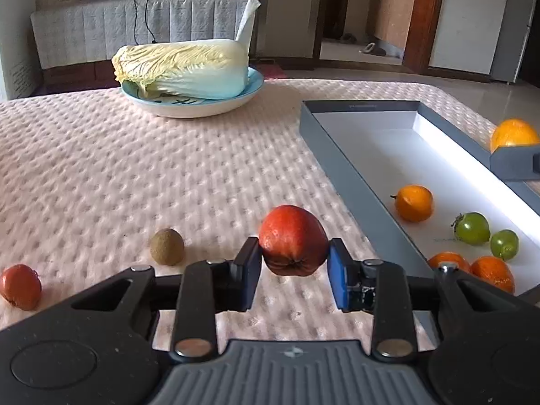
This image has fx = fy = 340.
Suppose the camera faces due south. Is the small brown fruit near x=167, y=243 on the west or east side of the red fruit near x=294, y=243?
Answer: east
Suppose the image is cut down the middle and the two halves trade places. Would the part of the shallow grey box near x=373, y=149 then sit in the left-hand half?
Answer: yes
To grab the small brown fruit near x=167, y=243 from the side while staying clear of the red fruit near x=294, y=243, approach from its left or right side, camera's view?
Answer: left
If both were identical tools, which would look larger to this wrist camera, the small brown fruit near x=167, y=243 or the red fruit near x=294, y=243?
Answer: the red fruit
